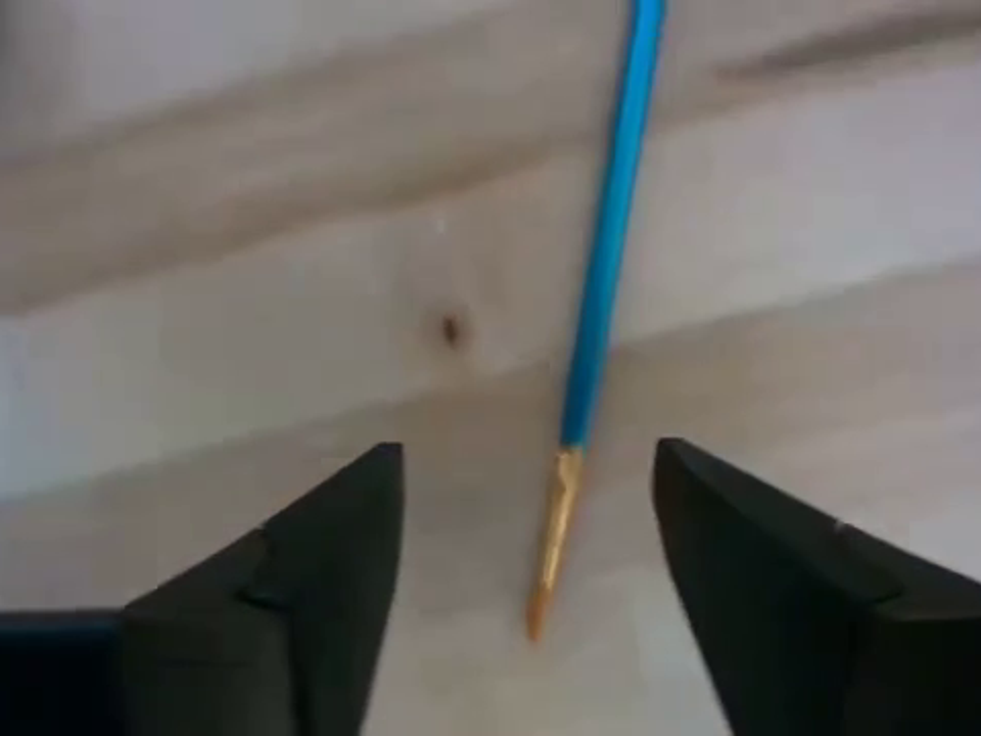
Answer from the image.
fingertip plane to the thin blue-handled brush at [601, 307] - 16 mm
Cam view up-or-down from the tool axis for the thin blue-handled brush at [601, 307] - up
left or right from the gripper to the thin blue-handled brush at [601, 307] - right
